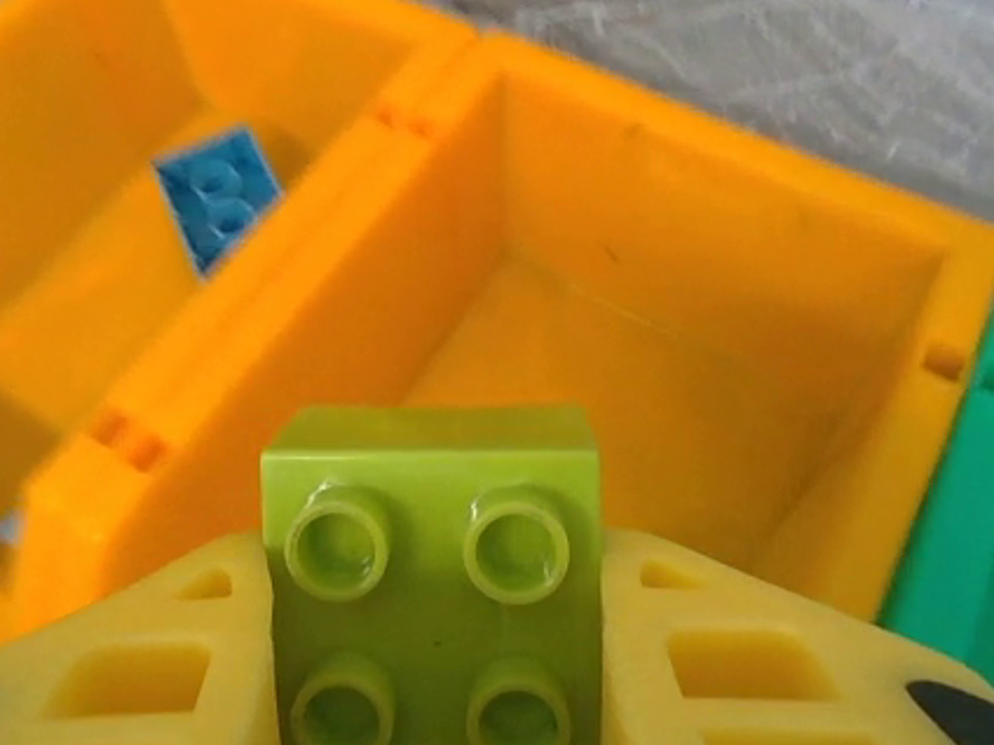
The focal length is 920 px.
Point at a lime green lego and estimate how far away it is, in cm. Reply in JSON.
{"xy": [430, 532], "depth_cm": 7.8}
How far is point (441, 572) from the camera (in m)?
0.078
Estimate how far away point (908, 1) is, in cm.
34.6
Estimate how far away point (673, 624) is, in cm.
7.1
